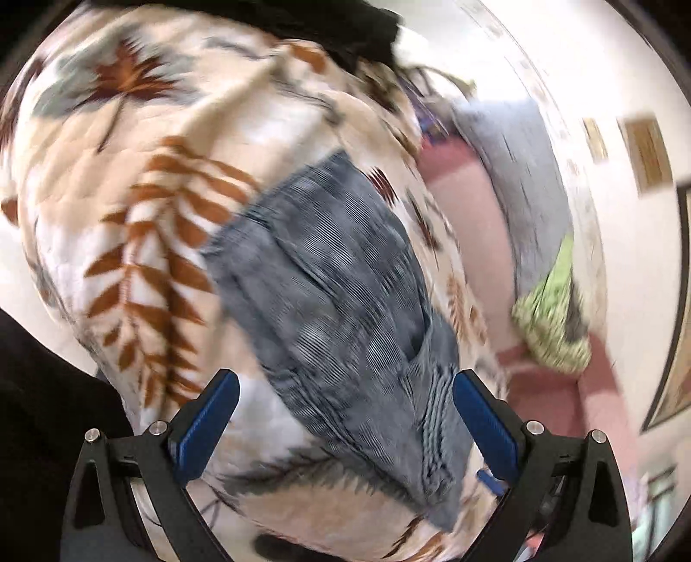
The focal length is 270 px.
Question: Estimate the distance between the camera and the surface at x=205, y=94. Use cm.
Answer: About 12.9 centimeters

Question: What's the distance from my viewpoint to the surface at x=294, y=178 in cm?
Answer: About 16.9 centimeters

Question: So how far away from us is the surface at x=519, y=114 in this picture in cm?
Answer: About 51.6 centimeters

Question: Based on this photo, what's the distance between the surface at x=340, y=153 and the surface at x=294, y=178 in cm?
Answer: About 5.8 centimeters

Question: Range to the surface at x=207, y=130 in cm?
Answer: About 13.1 centimeters

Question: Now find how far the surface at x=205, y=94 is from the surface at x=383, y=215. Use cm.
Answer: About 17.4 centimeters

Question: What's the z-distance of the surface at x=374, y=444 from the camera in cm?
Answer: About 16.5 centimeters

